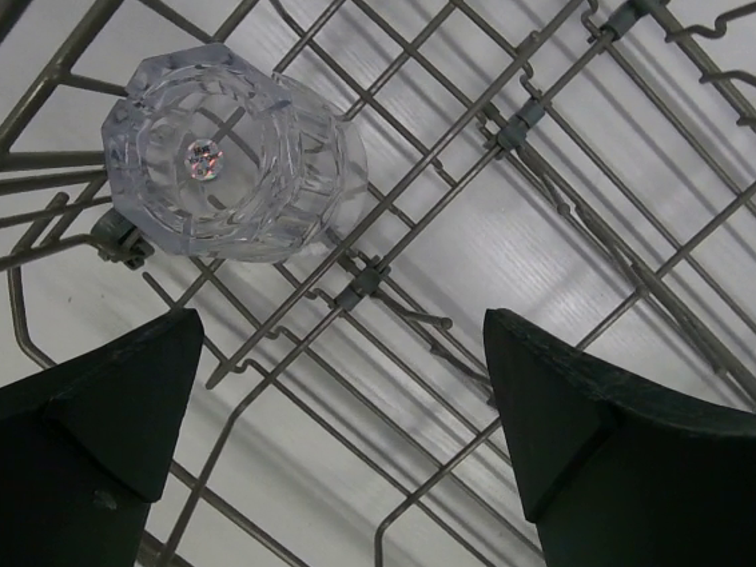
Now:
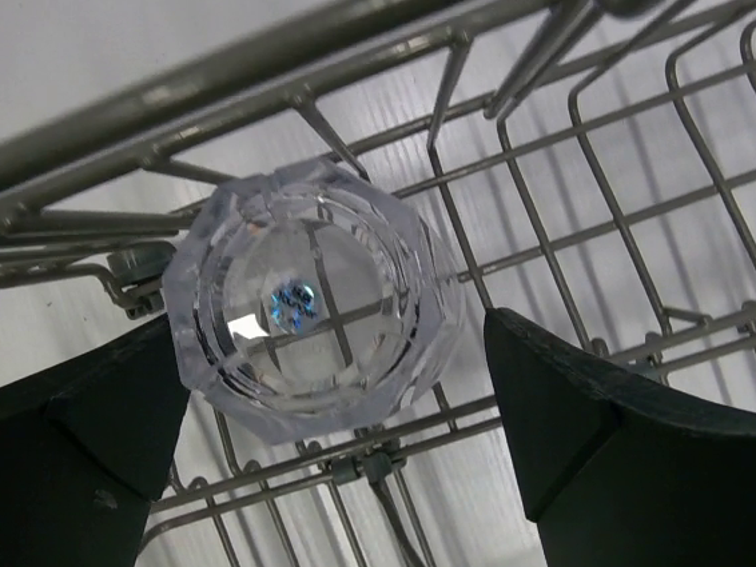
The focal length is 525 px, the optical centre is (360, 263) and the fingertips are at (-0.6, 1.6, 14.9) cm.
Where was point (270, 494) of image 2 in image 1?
[304, 344]
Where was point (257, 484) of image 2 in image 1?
[288, 340]
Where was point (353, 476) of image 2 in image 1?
[357, 299]
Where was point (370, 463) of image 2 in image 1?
[364, 282]
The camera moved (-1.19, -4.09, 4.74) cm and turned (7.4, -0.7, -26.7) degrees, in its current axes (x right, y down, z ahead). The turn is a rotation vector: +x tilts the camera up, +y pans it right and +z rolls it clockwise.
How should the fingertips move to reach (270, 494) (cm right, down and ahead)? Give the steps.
In image 1: (304, 344)
Lens distortion: small
With the camera's turn undone = (304, 344) rotated by (-7.4, 0.7, 26.7) degrees = (262, 379)
Parallax in y = 379 - 494 = -115 px
Pixels from centre = 379 - 263 = 116 px
Depth = (focal length * move down - pixels from centre * move ahead) / parallax = (525 * (-4.09) - 116 * 4.74) / (-115) = (-2147.25 - 549.84) / (-115) = -2697.09 / (-115) = 23.5 cm
Right of the camera = (x - centre x) * depth / focal length = (270 - 360) * 23.5 / 525 = -4.0 cm
Down from the camera = (y - centre y) * depth / focal length = (494 - 263) * 23.5 / 525 = 10.3 cm
Offset = (right, down, depth) - fingertips = (-4.0, 10.3, 23.5) - (-0.6, 1.6, 14.9) = (-3.4, 8.7, 8.6) cm
Between the fingers? no
